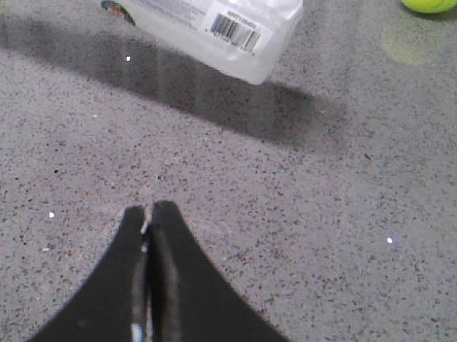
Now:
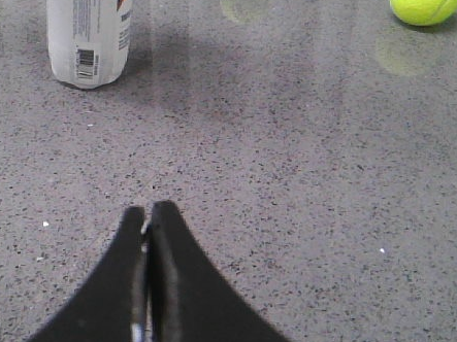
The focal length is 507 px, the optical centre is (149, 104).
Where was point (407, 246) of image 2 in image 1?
[415, 236]
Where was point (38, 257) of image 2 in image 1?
[44, 247]
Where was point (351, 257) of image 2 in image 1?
[358, 246]
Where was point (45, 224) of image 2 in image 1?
[51, 214]
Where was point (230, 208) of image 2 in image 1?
[236, 198]
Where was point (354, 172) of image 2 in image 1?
[361, 161]
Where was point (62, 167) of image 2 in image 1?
[67, 158]
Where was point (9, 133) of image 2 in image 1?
[15, 124]
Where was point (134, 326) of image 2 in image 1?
on the gripper
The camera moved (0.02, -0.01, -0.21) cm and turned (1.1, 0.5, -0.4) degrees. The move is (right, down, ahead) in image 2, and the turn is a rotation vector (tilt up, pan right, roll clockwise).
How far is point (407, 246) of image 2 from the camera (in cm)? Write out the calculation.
In image 1: (415, 236)
Lens distortion: small
Without the rotation = (415, 236) rotated by (-1.1, -0.5, 0.4) degrees = (410, 248)
Parallax in x = 410 - 407 = 3 px, too small to triangulate
Depth by eye ≈ 31.6 cm
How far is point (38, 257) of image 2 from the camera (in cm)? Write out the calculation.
In image 1: (44, 247)
Lens distortion: small
Without the rotation = (44, 247) rotated by (-1.1, -0.5, 0.4) degrees = (38, 257)
Parallax in x = 38 - 38 = 0 px, too small to triangulate
Depth by eye ≈ 31.6 cm
